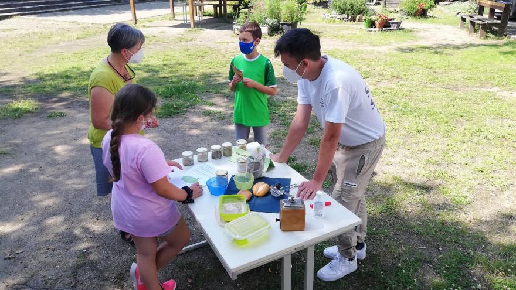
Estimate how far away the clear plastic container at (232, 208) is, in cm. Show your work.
Edge pixels: (218, 208), (249, 208)
Real size: about 18.4 cm
Size in pixels = 249 - 218 = 31 px
Focal length: about 370 px
Distance from the camera = focal length * real size / size in pixels = 370 * 18.4 / 31 = 219.6 cm
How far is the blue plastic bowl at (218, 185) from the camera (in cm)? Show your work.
Edge pixels: (206, 183), (227, 183)
Real size: about 14.2 cm
Size in pixels = 227 - 206 = 21 px
Distance from the camera = focal length * real size / size in pixels = 370 * 14.2 / 21 = 250.2 cm
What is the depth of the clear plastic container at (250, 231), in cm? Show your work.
Edge pixels: (230, 239), (269, 221)
Real size: about 22.9 cm
Size in pixels = sqrt((269 - 230)^2 + (239 - 221)^2) = 43 px
Distance from the camera = focal length * real size / size in pixels = 370 * 22.9 / 43 = 197.0 cm
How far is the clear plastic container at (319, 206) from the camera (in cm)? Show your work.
Edge pixels: (320, 190), (317, 218)
Real size: about 16.3 cm
Size in pixels = sqrt((320 - 317)^2 + (218 - 190)^2) = 28 px
Distance from the camera = focal length * real size / size in pixels = 370 * 16.3 / 28 = 215.4 cm
